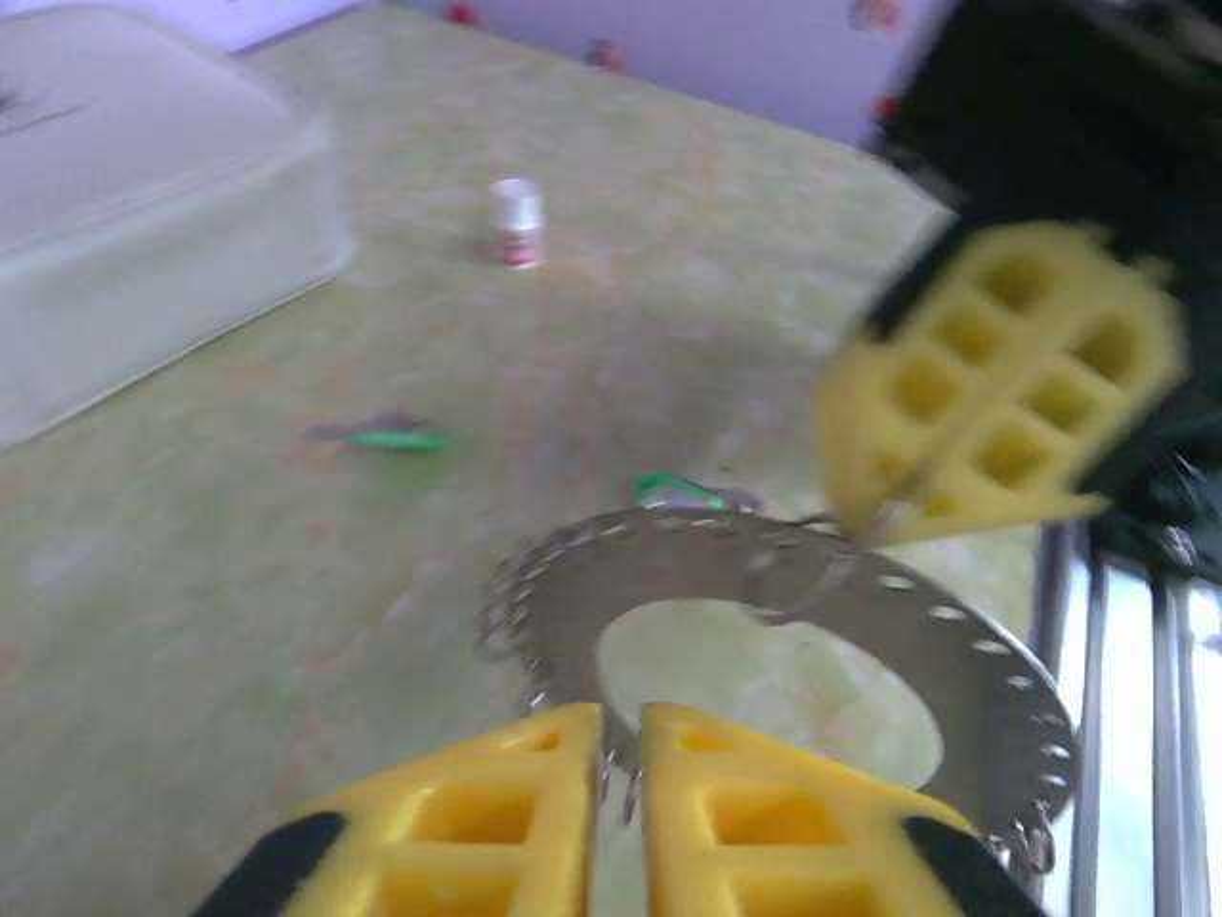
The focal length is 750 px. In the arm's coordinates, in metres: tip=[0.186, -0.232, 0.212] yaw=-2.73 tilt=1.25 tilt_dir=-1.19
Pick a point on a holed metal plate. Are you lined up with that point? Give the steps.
Holed metal plate: pixel (1007, 765)
Going straight down, the gripper lands: below the image
Gap right in the image ≈ 0.088 m
Gap up in the image ≈ 0.017 m
Image right, in the arm's axes = (cos(yaw), sin(yaw)) = (cos(-2.73), sin(-2.73)) = (-0.916, -0.400)
Image up, in the arm's axes = (-sin(yaw), cos(yaw)) = (0.400, -0.916)
Move = gap right × image right + gap up × image up = 0.088 × (-0.916, -0.400) + 0.017 × (0.400, -0.916) = (-0.074, -0.051) m
Target = tip + move = (0.186, -0.232) + (-0.074, -0.051) = (0.112, -0.283) m
Length of the move = √((-0.074)² + (-0.051)²) = 0.090 m
Lined up (within 0.02 m)? 0.090 ≥ 0.02, so no
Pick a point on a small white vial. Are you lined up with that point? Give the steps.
Small white vial: pixel (516, 195)
Going straight down, the gripper lands: below the image
Gap right in the image ≈ -0.053 m
Gap up in the image ≈ 0.383 m
Image right, in the arm's axes = (cos(yaw), sin(yaw)) = (cos(-2.73), sin(-2.73)) = (-0.916, -0.400)
Image up, in the arm's axes = (-sin(yaw), cos(yaw)) = (0.400, -0.916)
Move = gap right × image right + gap up × image up = -0.053 × (-0.916, -0.400) + 0.383 × (0.400, -0.916) = (0.202, -0.330) m
Target = tip + move = (0.186, -0.232) + (0.202, -0.330) = (0.388, -0.562) m
Length of the move = √(0.202² + (-0.330)²) = 0.387 m
Lined up (within 0.02 m)? 0.387 ≥ 0.02, so no
